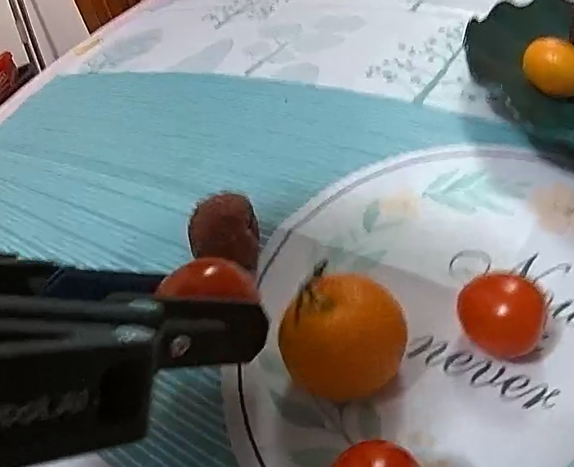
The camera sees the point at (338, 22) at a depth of 37 centimeters.
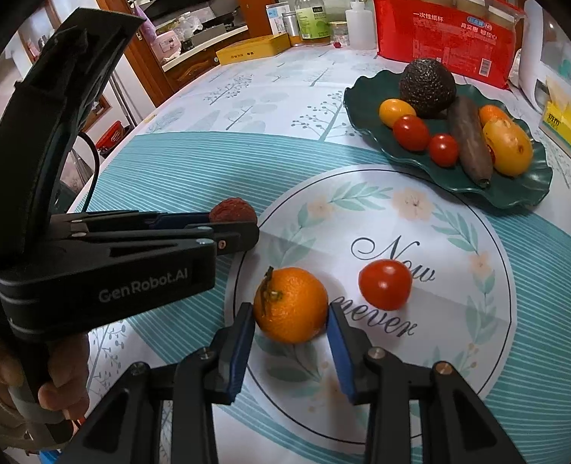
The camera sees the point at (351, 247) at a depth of 14 centimeters.
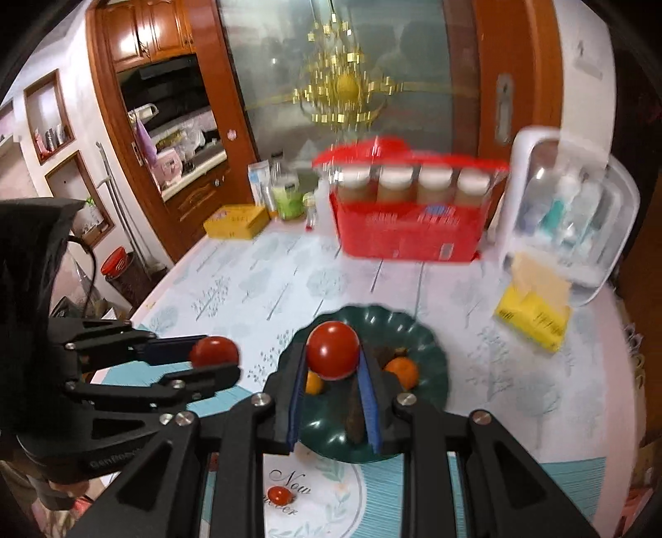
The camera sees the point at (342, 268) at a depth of 50 centimeters.
